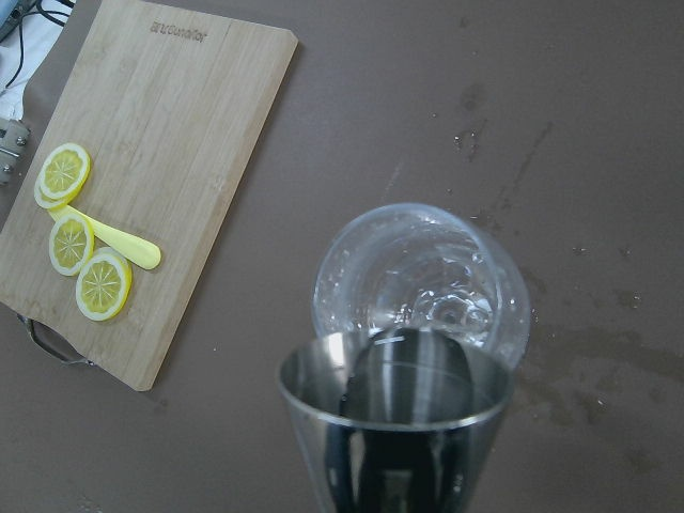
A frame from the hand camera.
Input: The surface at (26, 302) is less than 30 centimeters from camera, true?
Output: no
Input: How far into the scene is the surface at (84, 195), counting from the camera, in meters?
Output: approx. 0.468 meters
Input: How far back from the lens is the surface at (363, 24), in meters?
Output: approx. 0.411 meters
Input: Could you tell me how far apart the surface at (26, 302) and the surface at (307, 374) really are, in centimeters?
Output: approx. 39.9 centimeters
